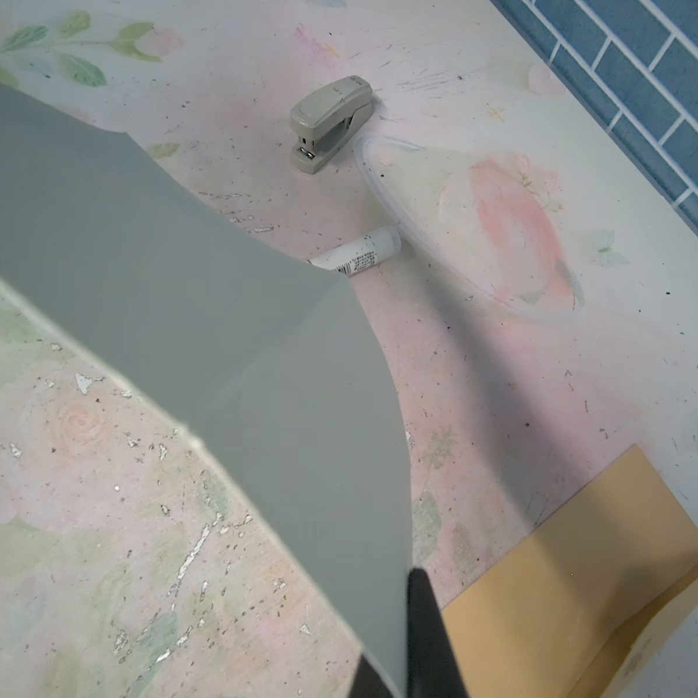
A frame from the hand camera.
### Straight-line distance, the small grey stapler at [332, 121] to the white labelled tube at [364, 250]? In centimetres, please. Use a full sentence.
Between the small grey stapler at [332, 121] and the white labelled tube at [364, 250], the distance is 12.8 centimetres.

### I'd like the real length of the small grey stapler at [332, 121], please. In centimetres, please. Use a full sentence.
The object referred to as the small grey stapler at [332, 121] is roughly 9.9 centimetres long.

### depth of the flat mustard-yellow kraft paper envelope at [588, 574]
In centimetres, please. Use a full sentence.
The distance from the camera to the flat mustard-yellow kraft paper envelope at [588, 574] is 30.0 centimetres.

